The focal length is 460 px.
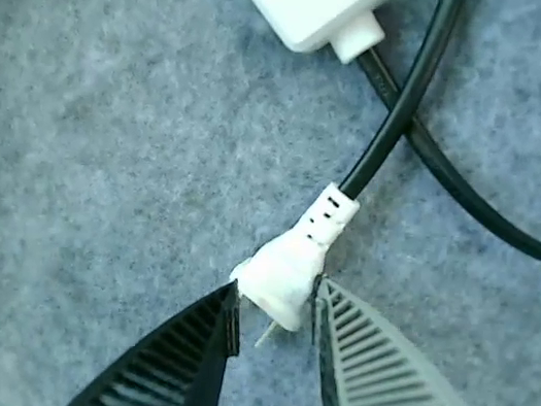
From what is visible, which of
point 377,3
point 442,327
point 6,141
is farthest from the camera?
point 6,141

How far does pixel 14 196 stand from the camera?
165 millimetres

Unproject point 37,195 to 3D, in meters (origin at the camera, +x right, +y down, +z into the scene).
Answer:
(-0.081, -0.003, 0.162)

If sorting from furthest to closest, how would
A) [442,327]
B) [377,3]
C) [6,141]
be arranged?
[6,141], [442,327], [377,3]

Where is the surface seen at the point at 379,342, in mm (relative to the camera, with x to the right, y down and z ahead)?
(22, 28, 94)

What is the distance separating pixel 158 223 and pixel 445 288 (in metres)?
0.09

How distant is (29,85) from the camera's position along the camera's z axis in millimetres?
153

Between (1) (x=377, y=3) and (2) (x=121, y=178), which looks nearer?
(1) (x=377, y=3)

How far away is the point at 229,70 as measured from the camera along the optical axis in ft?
0.44

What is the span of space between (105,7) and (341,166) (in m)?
0.08

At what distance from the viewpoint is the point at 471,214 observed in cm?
12.0

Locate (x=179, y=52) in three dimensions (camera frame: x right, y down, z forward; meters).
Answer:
(-0.026, -0.044, 0.136)

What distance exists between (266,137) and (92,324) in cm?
9.5

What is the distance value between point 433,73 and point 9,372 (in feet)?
0.62

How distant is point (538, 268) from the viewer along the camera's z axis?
0.12m

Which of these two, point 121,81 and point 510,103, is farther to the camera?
point 121,81

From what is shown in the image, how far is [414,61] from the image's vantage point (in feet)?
0.38

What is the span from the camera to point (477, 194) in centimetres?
11.8

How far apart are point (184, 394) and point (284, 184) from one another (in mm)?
68

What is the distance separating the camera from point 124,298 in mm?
160

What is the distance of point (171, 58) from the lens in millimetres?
137

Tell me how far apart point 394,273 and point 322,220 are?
28mm

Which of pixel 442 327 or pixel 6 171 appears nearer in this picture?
pixel 442 327
